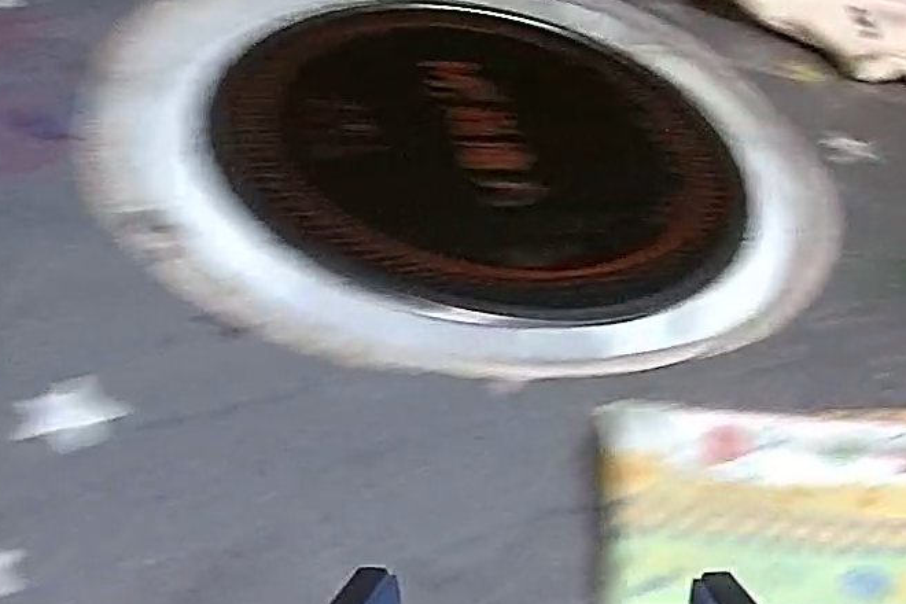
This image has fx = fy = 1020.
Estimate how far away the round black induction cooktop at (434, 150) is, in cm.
42.4
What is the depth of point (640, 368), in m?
0.337
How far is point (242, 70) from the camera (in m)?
0.420
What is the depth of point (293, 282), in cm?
33.0
